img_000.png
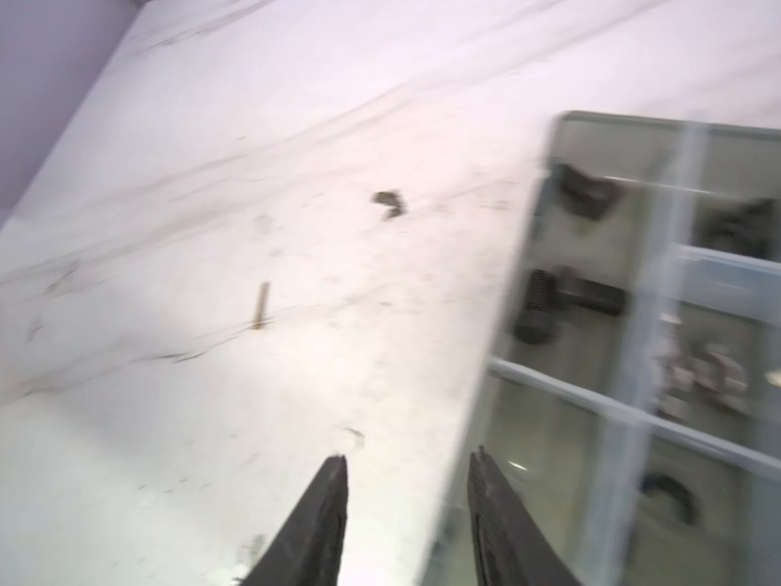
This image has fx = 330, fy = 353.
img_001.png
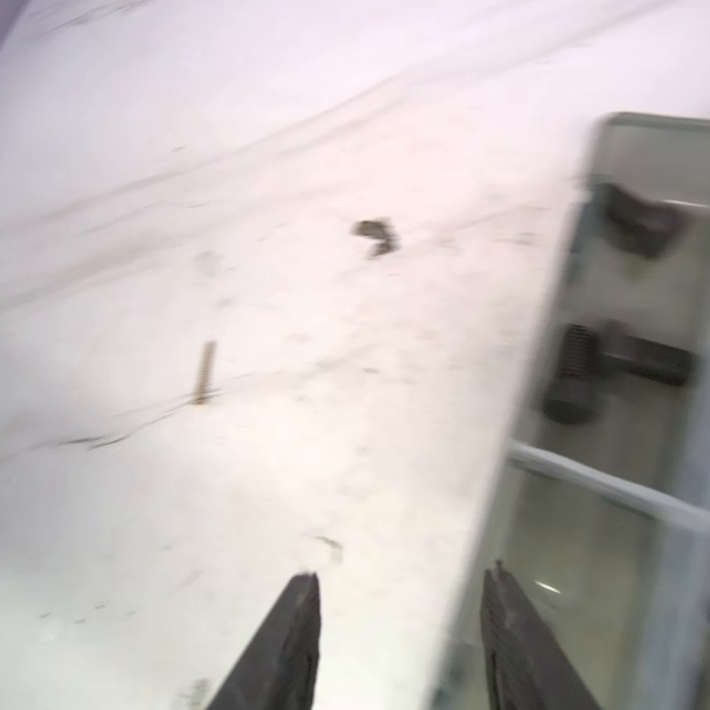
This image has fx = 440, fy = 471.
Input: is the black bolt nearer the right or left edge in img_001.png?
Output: Right.
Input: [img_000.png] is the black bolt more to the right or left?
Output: Right.
